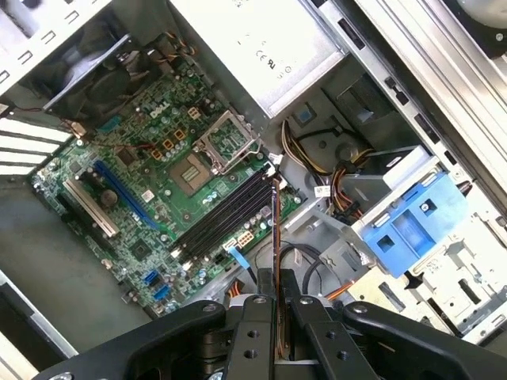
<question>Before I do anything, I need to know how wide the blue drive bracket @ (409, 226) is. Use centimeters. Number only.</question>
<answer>4.4</answer>
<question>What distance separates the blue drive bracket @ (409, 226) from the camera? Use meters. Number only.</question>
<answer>0.246</answer>
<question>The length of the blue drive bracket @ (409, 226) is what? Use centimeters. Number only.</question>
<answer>8.1</answer>
